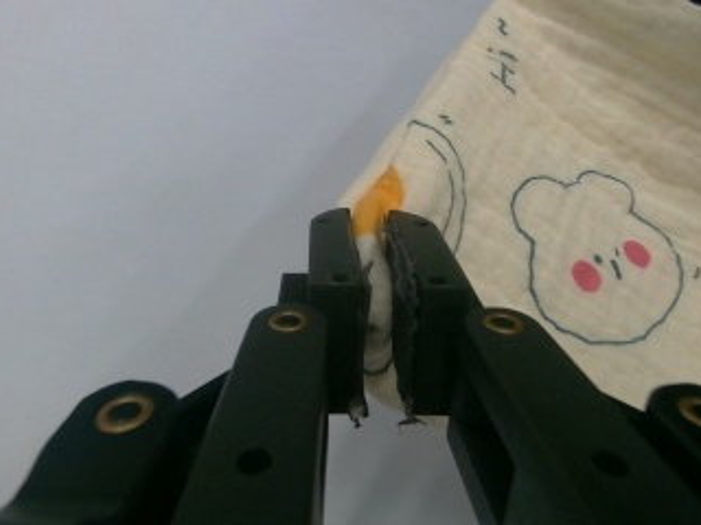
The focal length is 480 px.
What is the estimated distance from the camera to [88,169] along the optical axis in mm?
211

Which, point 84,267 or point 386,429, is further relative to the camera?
point 84,267

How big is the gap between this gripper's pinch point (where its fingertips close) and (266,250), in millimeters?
91

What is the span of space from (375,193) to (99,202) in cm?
14.0

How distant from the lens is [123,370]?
0.167m

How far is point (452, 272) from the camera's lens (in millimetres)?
88

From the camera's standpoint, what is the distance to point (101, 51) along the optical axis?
250 mm

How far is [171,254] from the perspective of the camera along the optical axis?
0.625ft

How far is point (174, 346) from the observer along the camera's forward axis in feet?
0.564

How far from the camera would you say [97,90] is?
235 mm

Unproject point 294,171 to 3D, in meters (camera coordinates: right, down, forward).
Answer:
(-0.025, -0.041, 0.213)

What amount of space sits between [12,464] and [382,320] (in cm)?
13.8

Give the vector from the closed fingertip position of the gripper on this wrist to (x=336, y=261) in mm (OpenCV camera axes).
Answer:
(-10, -2, -20)

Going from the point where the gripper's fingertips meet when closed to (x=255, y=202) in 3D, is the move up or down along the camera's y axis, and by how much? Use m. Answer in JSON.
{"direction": "up", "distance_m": 0.028}

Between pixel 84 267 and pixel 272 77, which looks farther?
pixel 272 77

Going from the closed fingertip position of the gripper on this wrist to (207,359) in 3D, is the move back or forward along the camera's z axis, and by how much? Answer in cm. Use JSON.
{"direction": "forward", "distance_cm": 5.8}

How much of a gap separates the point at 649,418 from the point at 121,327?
168mm

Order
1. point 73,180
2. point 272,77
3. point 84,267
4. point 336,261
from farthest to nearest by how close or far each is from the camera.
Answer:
point 272,77, point 73,180, point 84,267, point 336,261

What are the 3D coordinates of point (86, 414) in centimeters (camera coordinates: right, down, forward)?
(-3.4, 1.9, 5.9)

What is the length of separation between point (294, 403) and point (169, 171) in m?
0.177

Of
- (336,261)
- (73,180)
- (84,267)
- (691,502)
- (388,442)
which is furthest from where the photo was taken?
(73,180)

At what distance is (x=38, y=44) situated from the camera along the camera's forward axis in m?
0.251

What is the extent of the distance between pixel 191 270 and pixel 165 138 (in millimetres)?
73

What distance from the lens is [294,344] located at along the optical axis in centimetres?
7.3

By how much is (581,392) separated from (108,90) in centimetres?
25.3

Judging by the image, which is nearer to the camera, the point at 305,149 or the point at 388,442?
the point at 388,442

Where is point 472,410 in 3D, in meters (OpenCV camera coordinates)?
(0.020, 0.024, 0.078)
